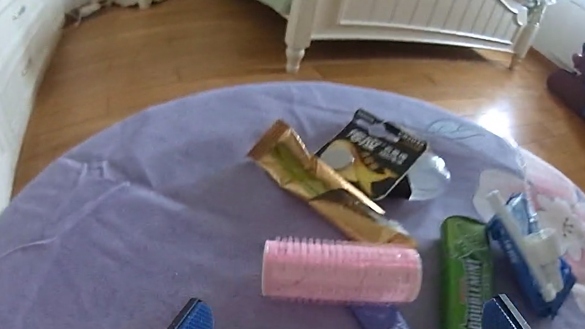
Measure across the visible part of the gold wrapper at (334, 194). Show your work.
Real size ≈ 2.5 cm
Endpoints: (318, 213), (347, 181)
Size in the image = √((347 - 318)² + (213 - 181)²) = 43 px
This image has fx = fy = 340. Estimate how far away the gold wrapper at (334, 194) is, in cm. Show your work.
Depth = focal length · real size / size in the image = 340 · 2.5 / 43 = 19.8 cm
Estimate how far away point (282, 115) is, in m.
0.24
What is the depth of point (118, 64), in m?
1.23
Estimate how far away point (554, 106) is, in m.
2.07
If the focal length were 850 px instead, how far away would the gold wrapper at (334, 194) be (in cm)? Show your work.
Depth = focal length · real size / size in the image = 850 · 2.5 / 43 = 49.4 cm
